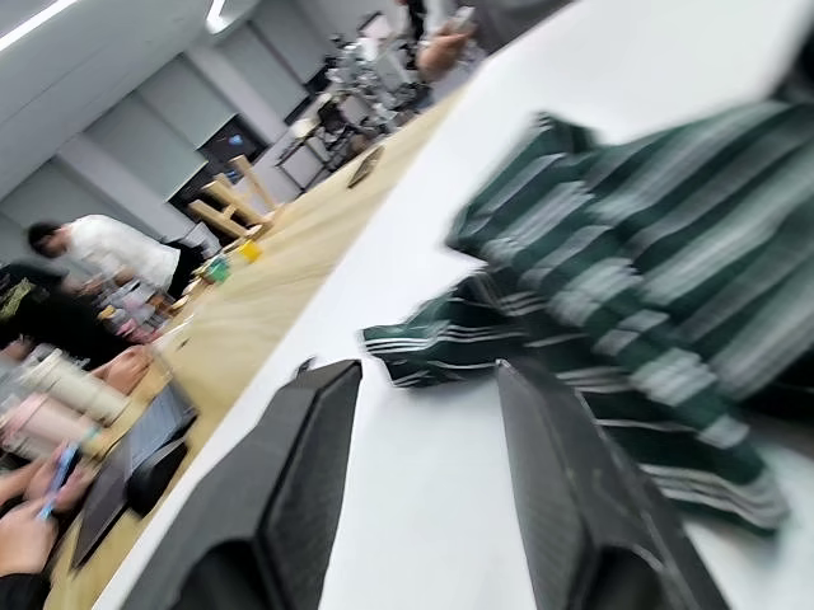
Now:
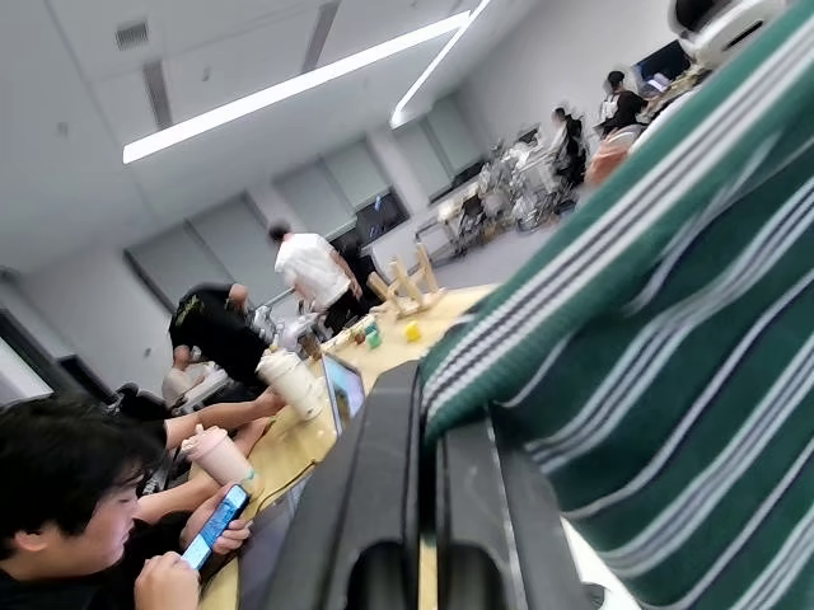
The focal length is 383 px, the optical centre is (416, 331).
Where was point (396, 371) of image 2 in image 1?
moved
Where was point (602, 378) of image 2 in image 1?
moved
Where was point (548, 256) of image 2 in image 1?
moved
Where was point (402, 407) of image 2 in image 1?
on the gripper
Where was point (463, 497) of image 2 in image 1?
on the gripper
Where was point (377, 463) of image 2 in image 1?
on the gripper
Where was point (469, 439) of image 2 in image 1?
on the gripper
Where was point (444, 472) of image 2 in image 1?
on the gripper
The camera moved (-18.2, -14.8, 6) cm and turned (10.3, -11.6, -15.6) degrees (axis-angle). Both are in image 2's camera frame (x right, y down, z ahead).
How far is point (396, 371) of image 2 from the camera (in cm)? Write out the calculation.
In image 1: it moved, so can't triangulate
Depth ≈ 8.6 cm
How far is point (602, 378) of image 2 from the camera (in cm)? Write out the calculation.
In image 1: it moved, so can't triangulate
Depth ≈ 8.4 cm
